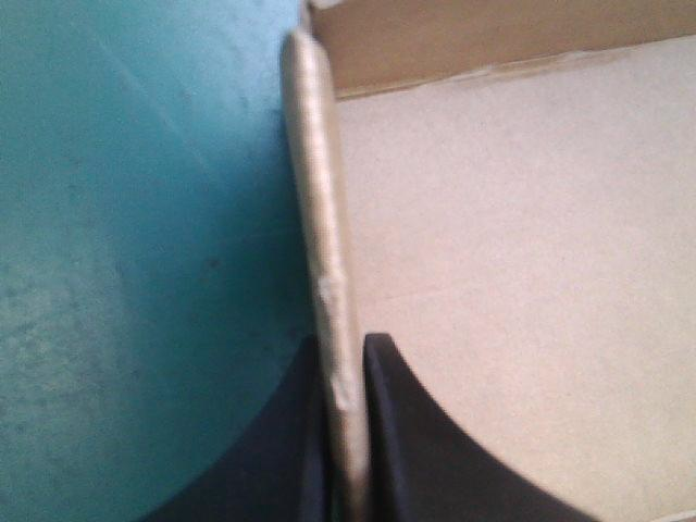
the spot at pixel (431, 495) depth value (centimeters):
6
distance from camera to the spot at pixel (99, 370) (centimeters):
15
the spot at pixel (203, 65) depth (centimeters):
13
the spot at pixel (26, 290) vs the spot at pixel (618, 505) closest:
spot at pixel (26, 290)
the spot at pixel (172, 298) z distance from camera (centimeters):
15
